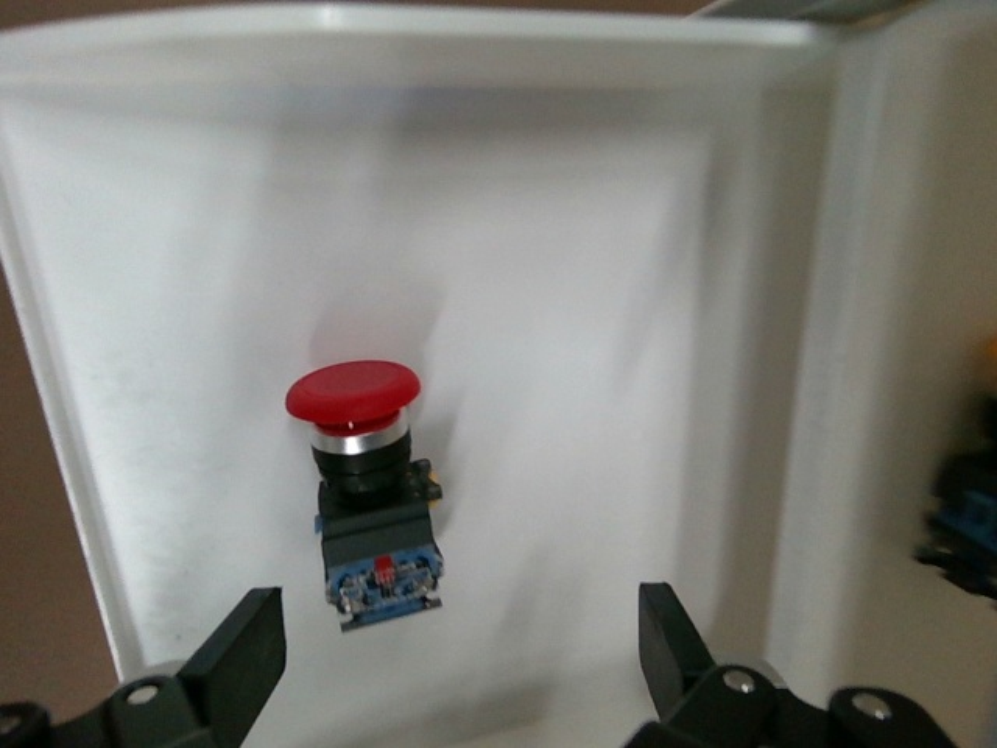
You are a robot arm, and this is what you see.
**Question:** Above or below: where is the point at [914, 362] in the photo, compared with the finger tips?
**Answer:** Above

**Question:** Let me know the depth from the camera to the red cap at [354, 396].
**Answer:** 179 millimeters

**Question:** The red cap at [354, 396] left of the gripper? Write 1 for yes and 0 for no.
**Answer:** 1

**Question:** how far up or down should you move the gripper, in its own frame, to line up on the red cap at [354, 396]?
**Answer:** Up: 52 millimeters

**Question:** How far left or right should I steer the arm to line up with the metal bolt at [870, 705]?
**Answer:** Right: 69 millimeters

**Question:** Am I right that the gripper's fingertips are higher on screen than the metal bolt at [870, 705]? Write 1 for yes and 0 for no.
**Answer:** 1

